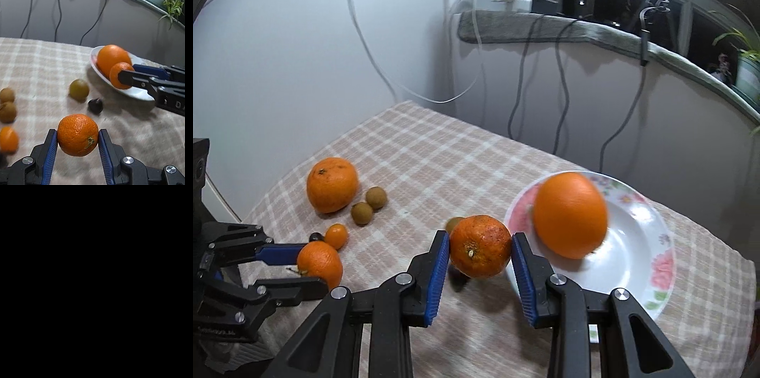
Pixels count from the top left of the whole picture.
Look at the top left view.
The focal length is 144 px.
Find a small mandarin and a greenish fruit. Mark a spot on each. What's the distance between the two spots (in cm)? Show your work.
Small mandarin: at (77, 134), depth ≈ 10.4 cm
Greenish fruit: at (79, 89), depth ≈ 22.3 cm
Gap in the image plane ≈ 3.9 cm
Depth gap = 22.3 - 10.4 = 11.9 cm
Total distance = √(gap in the image plane² + depth gap²) = √(3.9² + 11.9²) = 12.5 cm
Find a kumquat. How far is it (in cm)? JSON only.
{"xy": [8, 139], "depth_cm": 13.8}
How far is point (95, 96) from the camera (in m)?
0.254
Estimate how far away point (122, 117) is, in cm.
23.6
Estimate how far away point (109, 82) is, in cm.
23.9
